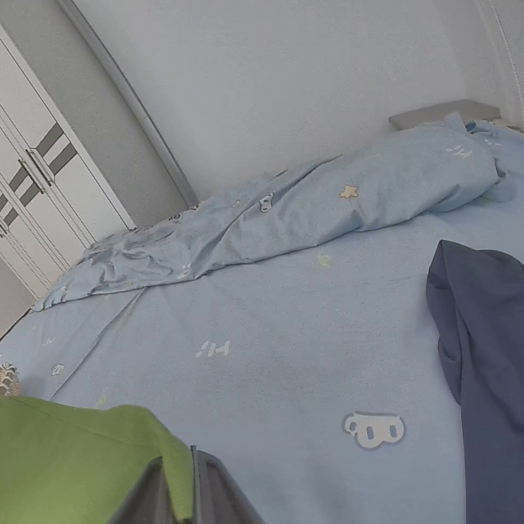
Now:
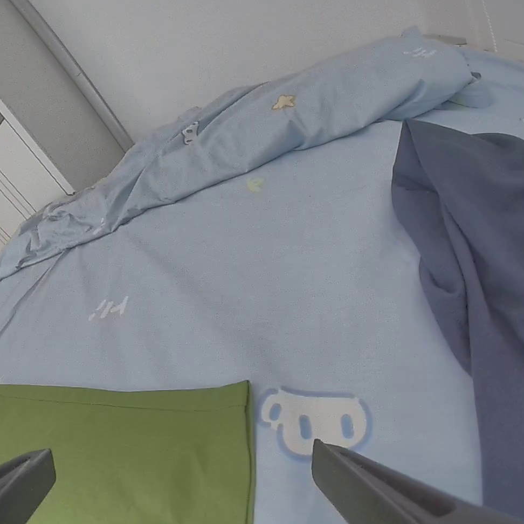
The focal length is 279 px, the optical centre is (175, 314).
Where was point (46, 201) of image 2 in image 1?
[106, 232]
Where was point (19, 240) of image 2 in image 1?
[90, 269]
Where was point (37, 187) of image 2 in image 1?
[99, 218]
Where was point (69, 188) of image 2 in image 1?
[130, 223]
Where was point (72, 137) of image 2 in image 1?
[136, 176]
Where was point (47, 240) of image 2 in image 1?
[124, 275]
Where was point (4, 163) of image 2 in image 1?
[71, 192]
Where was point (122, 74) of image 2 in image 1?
[184, 121]
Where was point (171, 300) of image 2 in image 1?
[270, 348]
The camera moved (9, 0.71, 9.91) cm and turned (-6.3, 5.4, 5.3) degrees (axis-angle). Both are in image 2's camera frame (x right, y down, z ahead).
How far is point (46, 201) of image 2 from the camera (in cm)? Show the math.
In image 1: (106, 232)
Lens distortion: too large to triangulate
Depth by eye ≈ 126.8 cm
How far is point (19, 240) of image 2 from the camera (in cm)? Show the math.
In image 1: (90, 269)
Lens distortion: too large to triangulate
Depth by eye ≈ 77.8 cm
